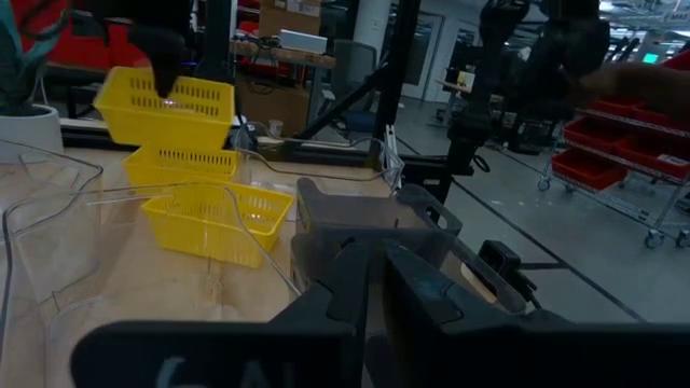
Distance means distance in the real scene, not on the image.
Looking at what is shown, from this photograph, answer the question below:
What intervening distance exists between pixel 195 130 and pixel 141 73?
0.095 m

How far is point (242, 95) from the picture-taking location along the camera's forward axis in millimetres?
2244

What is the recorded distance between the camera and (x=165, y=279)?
0.383 metres

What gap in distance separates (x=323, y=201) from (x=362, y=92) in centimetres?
39.7

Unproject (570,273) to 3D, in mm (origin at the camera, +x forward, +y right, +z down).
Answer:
(2119, 1368, 466)

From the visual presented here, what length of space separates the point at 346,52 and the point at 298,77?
1.873ft

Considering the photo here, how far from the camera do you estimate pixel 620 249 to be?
255.6 cm

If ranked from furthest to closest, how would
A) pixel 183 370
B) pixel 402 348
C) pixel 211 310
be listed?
1. pixel 211 310
2. pixel 402 348
3. pixel 183 370

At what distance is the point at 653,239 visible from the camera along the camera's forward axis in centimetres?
267.8

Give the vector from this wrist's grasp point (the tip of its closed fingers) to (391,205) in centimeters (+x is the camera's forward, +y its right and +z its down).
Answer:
(35.2, 4.9, -0.8)

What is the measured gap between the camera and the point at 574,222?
9.413ft

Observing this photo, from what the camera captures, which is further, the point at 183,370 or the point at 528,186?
the point at 528,186

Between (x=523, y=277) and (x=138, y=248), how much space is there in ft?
1.561

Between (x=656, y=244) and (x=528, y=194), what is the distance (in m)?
0.996

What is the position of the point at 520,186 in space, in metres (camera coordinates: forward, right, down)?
(3.459, 1.719, -0.101)

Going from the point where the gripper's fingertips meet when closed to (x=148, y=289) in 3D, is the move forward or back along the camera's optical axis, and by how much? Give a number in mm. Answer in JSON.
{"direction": "forward", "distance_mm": 256}

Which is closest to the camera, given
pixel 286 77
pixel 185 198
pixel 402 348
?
pixel 402 348

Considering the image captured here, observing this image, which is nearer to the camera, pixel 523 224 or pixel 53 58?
pixel 53 58

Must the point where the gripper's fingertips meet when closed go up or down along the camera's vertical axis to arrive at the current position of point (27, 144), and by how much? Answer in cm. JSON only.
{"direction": "up", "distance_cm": 10.1}

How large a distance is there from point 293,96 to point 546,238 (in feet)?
6.715

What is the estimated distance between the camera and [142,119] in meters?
0.452

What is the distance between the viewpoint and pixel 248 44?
204.3 cm

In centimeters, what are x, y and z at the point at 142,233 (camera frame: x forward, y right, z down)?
(44.8, -26.4, 4.7)

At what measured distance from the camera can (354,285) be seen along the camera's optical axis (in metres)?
0.074

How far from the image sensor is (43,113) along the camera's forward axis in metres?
0.582

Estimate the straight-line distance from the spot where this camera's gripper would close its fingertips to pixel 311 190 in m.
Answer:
0.368

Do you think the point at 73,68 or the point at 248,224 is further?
the point at 73,68
